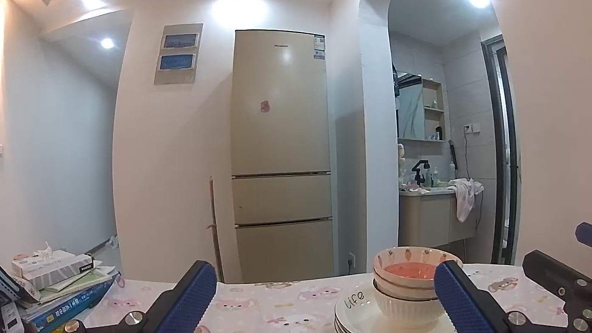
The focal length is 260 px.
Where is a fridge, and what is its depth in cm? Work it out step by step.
Location: (280, 110)
Edge pixels: (231, 157), (328, 153)
Size in pixels = √((328 − 231)² + (157 − 153)²) = 97 px
Physical size ≈ 50.9 cm
Depth = focal length × physical size / size in pixels = 260 × 50.9 / 97 = 136.4 cm
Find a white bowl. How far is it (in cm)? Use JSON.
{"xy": [405, 312], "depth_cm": 27.4}
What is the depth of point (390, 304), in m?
0.284
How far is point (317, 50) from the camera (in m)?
1.350
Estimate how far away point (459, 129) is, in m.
2.235
